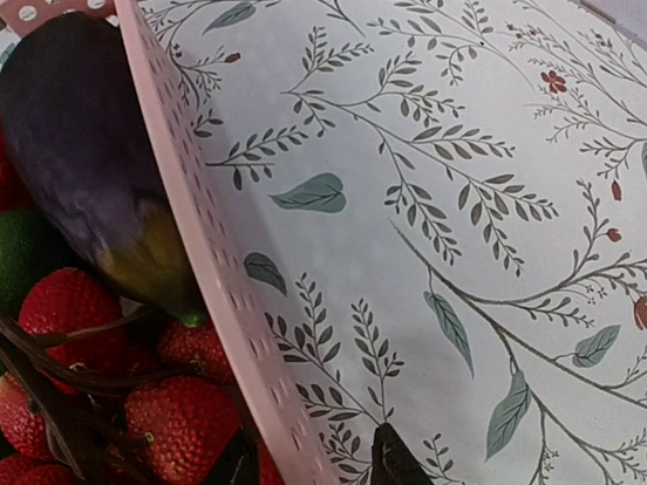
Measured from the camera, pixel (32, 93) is 11.3 cm away.
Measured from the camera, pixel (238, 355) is 7.7 cm away.
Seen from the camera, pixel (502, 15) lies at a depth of 18.7 cm.
